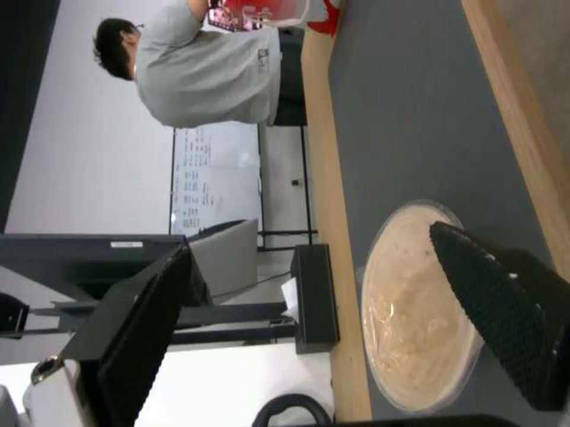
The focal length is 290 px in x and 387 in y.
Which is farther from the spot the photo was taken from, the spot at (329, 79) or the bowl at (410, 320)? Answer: The more distant is the spot at (329, 79).
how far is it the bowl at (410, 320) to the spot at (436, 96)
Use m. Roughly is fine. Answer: I'd say 0.2 metres.
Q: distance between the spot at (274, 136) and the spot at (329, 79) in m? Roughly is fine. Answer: About 3.0 metres apart.
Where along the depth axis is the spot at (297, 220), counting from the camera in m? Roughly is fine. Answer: Close to 3.5 metres.
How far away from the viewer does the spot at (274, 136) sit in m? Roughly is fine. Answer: Roughly 3.7 metres from the viewpoint.
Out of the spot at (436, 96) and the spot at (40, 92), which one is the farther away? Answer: I think the spot at (40, 92).
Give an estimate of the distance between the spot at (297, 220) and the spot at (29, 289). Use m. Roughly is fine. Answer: About 2.8 metres.
